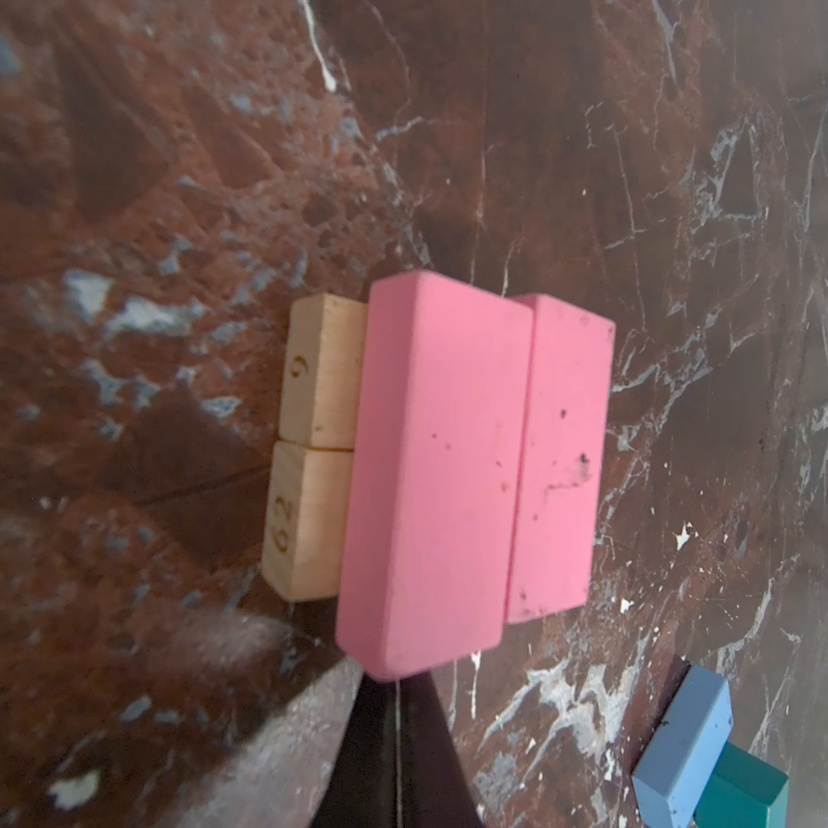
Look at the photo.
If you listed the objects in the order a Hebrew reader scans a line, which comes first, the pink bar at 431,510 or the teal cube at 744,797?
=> the teal cube
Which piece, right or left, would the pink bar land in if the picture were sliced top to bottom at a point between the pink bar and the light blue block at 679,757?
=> left
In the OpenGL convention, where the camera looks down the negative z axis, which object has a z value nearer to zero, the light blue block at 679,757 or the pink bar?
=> the pink bar
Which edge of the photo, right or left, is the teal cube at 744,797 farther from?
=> left
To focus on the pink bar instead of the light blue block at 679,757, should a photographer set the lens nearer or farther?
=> nearer
